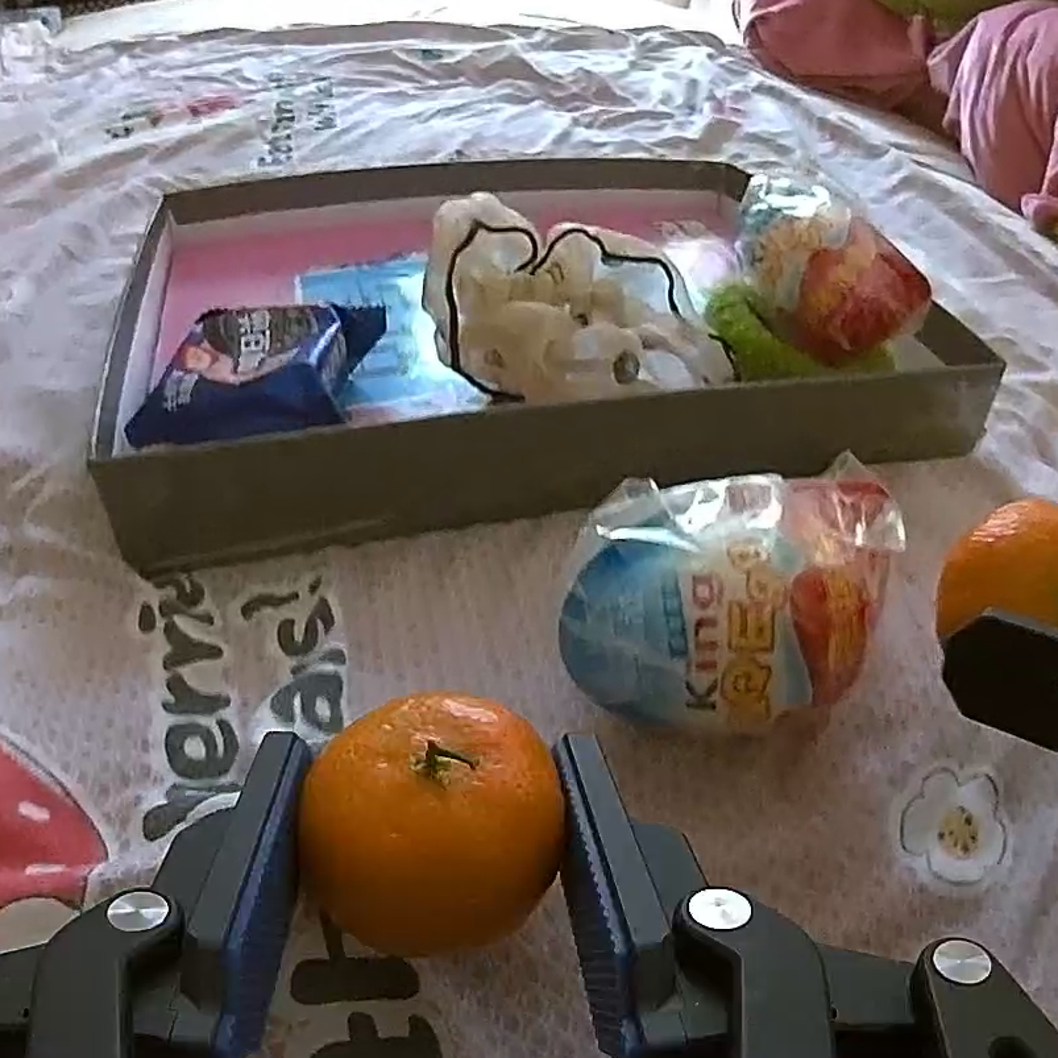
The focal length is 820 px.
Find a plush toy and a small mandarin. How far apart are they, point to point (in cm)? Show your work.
Plush toy: pixel (557, 315), depth ≈ 21.9 cm
Small mandarin: pixel (432, 822), depth ≈ 9.5 cm
Gap across the image ≈ 10.4 cm
Depth gap = 21.9 - 9.5 = 12.4 cm
Straight-line distance = sqrt(gap across the image^2 + depth gap^2) = sqrt(10.4^2 + 12.4^2) = 16.2 cm
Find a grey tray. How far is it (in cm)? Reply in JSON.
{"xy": [544, 473], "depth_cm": 21.8}
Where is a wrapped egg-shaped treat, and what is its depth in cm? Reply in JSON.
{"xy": [729, 612], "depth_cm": 14.0}
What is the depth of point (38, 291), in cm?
31.9
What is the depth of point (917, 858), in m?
0.15
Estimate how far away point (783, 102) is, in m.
0.64
